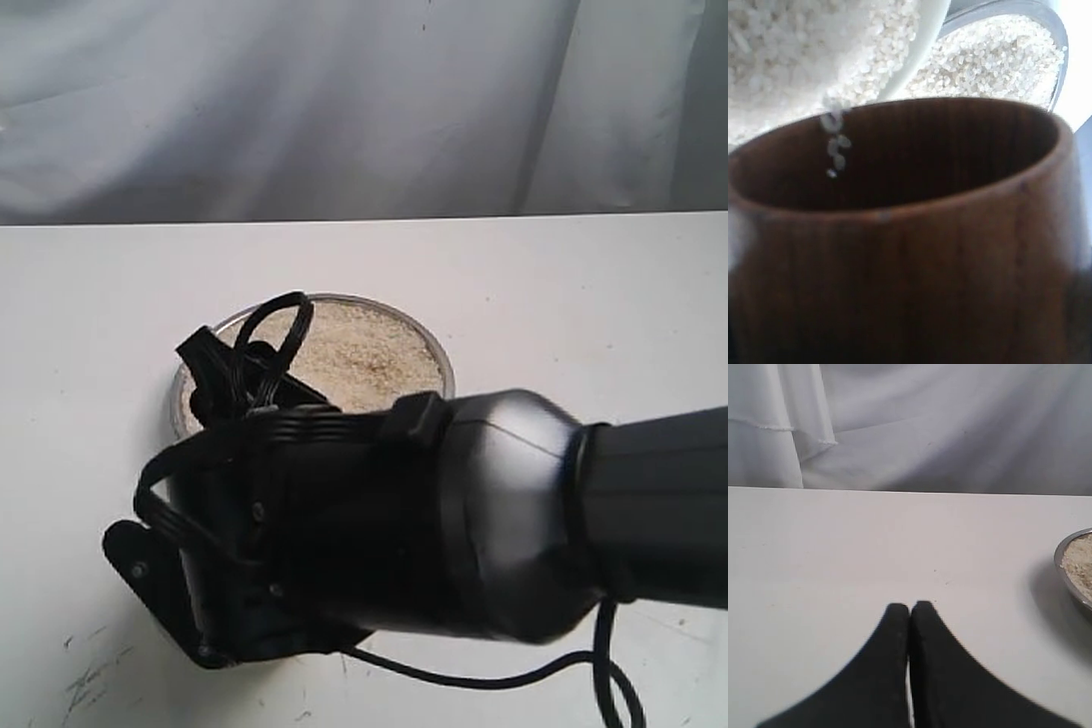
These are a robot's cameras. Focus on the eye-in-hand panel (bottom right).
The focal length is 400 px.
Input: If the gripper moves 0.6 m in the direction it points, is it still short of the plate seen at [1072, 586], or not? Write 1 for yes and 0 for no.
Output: 0
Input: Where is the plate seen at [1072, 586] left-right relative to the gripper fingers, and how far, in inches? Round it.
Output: 6 in right
